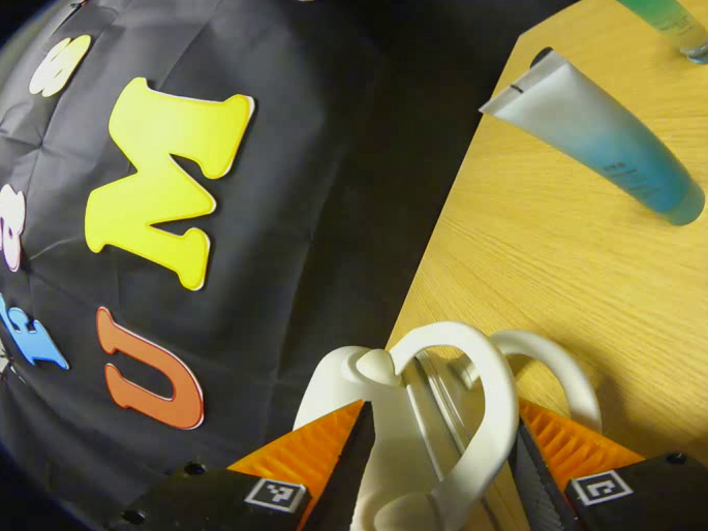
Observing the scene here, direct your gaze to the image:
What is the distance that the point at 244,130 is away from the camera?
16.63 inches

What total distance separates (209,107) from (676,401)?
0.603 meters

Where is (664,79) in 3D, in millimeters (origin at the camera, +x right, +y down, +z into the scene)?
(207, -160, 115)

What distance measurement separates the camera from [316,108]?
16.20 inches

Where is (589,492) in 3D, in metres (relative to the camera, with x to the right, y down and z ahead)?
(0.051, 0.064, 0.045)

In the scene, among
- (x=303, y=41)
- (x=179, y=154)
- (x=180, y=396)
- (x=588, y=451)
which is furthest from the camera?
(x=180, y=396)

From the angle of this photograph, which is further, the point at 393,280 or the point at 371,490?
the point at 393,280

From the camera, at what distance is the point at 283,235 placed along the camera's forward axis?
468mm

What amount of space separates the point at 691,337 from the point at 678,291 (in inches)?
1.15

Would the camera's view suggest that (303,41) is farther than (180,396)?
No

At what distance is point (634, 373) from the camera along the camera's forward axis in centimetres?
11.3

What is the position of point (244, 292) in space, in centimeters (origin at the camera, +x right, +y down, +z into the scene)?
(-17.5, 4.8, 49.6)

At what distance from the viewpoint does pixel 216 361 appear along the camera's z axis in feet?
1.770

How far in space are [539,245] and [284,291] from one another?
0.370m

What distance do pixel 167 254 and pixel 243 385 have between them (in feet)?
0.957

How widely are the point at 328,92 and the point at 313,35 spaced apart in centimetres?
11.8

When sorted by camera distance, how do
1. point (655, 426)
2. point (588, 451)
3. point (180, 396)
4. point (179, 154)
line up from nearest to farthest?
point (588, 451) → point (655, 426) → point (179, 154) → point (180, 396)

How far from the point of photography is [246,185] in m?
0.447

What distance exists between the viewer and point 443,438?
0.127m

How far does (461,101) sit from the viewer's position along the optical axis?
1.336 ft

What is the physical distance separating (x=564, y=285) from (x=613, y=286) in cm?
4.5

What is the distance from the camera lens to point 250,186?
1.469 ft

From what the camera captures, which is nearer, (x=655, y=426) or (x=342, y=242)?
(x=655, y=426)
